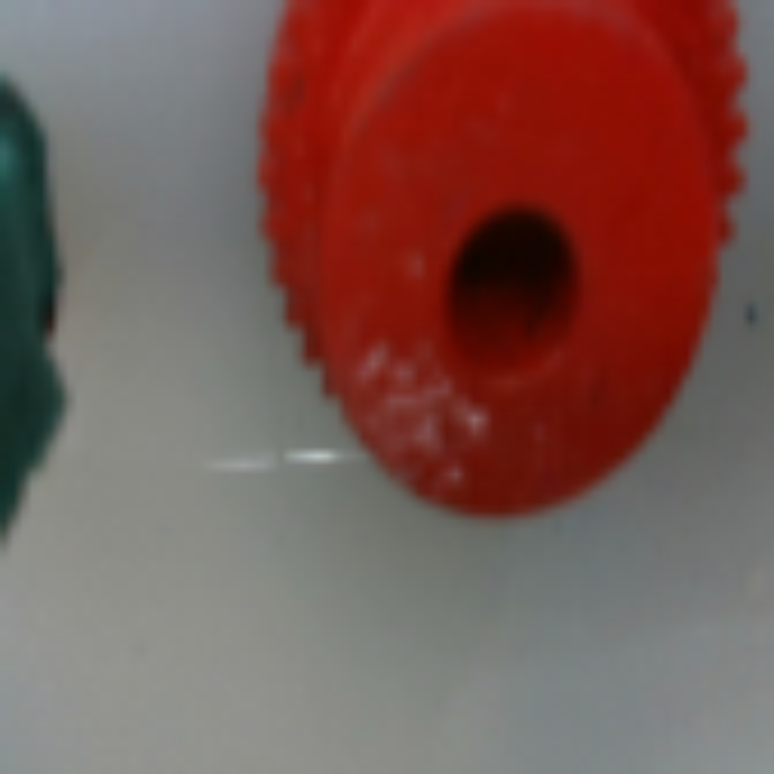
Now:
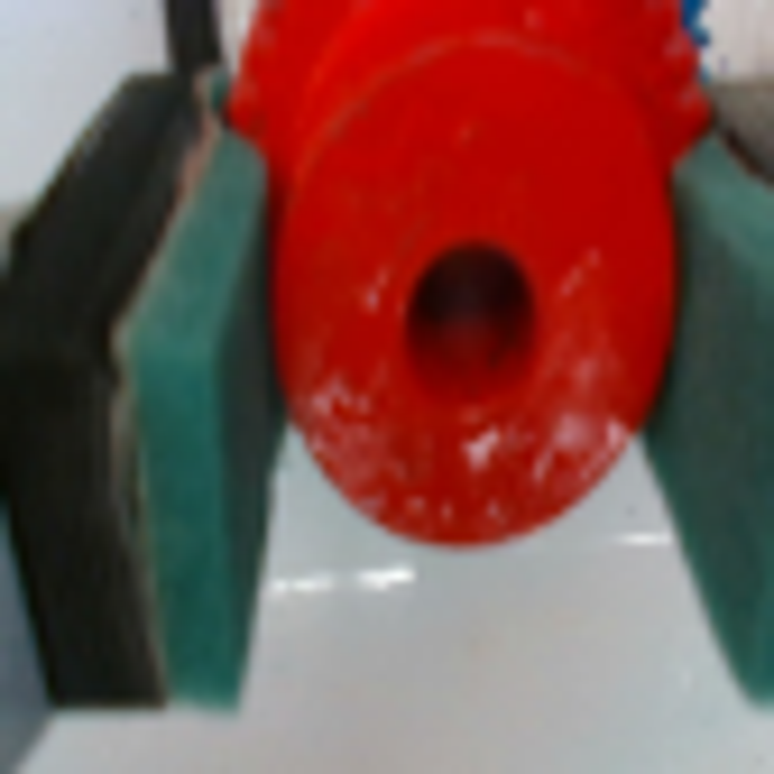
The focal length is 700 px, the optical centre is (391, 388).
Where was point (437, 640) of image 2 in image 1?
out of view
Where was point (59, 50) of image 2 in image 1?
out of view
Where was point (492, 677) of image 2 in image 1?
out of view
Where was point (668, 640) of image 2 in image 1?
out of view
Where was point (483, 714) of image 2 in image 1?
out of view
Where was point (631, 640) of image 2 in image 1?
out of view
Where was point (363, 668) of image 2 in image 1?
out of view
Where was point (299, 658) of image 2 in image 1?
out of view
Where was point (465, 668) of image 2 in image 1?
out of view
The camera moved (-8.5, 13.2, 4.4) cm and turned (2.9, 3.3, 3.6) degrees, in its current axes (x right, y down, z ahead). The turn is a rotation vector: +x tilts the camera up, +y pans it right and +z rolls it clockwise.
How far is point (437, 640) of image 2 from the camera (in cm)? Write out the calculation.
Same point in image 1: out of view, so can't triangulate
Estimated depth ≈ 30.1 cm
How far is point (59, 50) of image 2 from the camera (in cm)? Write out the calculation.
Same point in image 1: out of view, so can't triangulate
Estimated depth ≈ 24.9 cm
